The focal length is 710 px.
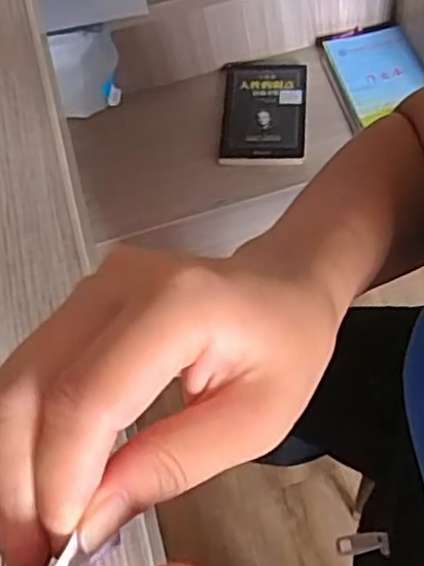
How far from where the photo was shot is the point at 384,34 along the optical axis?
1.223 meters

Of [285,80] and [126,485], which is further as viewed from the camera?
[285,80]

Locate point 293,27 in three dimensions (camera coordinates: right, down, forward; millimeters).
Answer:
(149, -460, 1245)

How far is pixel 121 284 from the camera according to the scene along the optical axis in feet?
0.644

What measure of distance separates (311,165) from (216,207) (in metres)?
0.170

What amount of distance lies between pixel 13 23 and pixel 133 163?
0.635 m

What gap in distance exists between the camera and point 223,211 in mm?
1154

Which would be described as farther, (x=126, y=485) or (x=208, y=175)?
(x=208, y=175)

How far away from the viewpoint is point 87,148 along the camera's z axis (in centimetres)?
117.4

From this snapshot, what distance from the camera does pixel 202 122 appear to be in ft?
3.949

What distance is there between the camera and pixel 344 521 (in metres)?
0.458

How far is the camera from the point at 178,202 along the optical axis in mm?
1146

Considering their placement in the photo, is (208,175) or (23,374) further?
(208,175)

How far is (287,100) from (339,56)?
0.132m

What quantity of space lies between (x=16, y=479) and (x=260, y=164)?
1.002 meters

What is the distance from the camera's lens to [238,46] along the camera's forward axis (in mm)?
1288

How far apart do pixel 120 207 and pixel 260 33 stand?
416mm

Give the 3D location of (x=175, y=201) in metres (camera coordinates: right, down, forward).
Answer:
(-0.053, -0.132, 1.147)

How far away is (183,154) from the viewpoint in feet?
3.873

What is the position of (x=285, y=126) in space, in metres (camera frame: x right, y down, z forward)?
(0.126, -0.264, 1.172)

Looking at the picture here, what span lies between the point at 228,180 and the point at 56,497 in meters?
0.994
